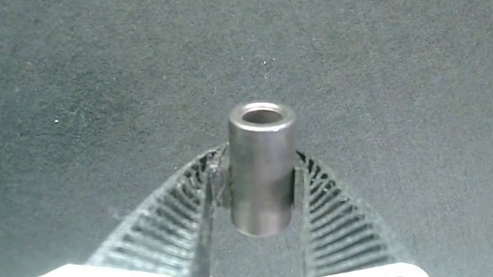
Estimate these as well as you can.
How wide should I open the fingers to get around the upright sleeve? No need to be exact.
2 cm
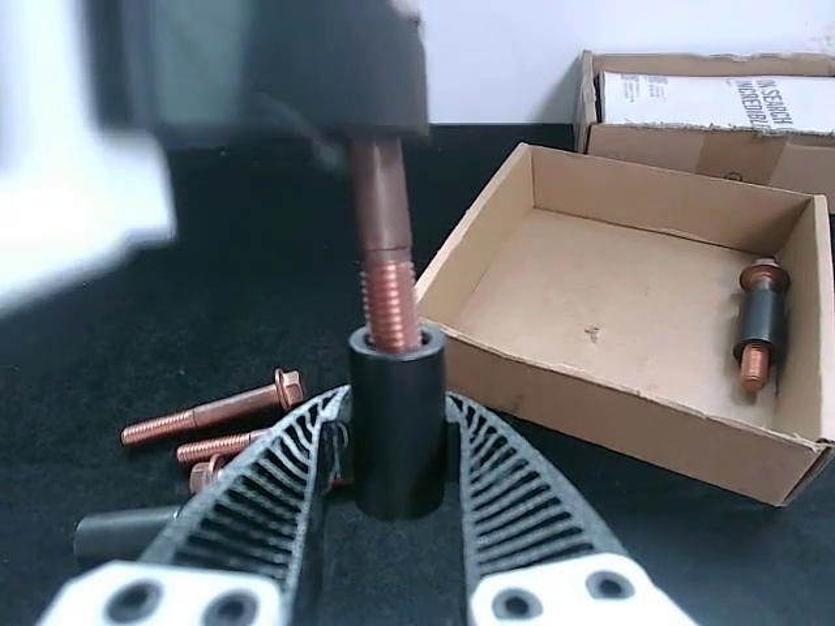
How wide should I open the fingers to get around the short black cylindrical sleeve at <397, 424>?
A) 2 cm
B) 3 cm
A
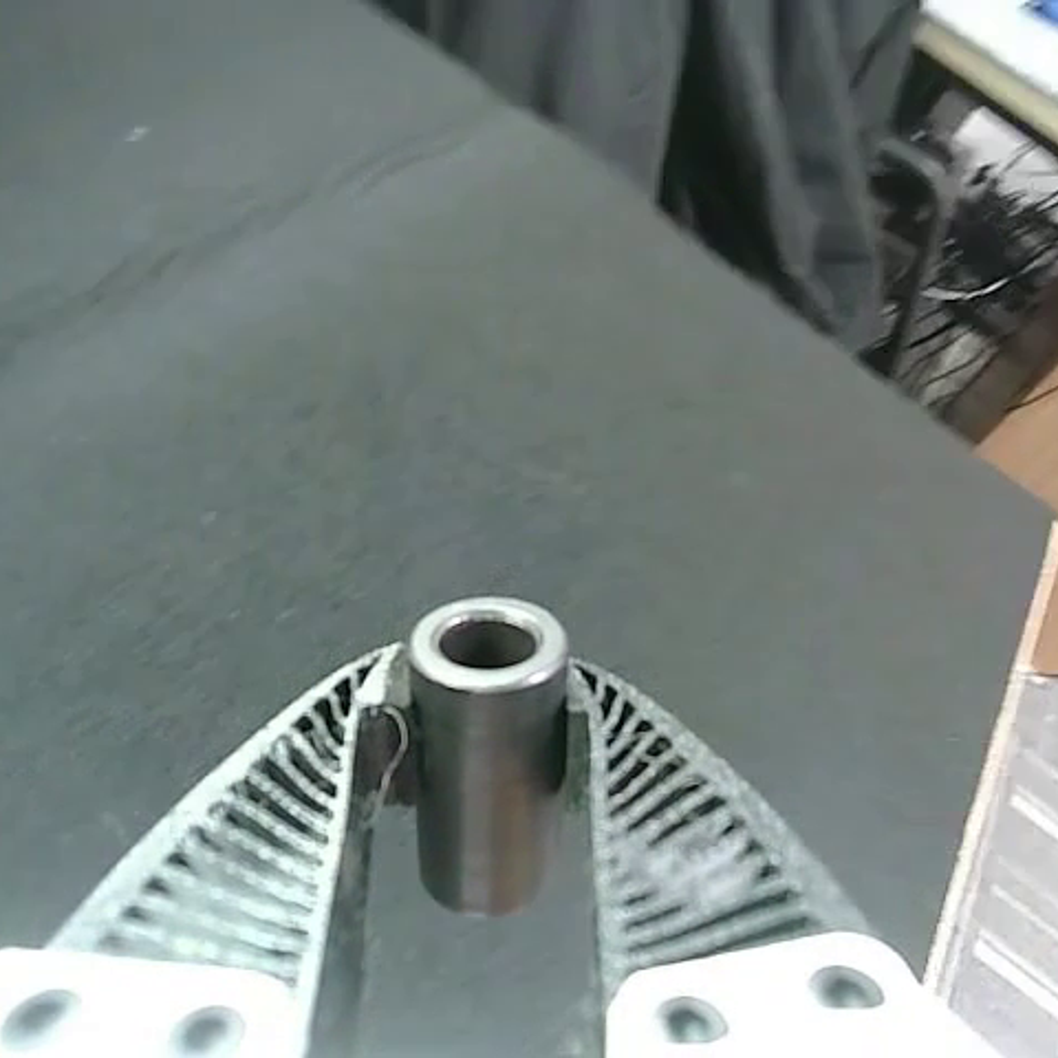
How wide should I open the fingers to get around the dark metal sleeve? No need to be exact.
2 cm
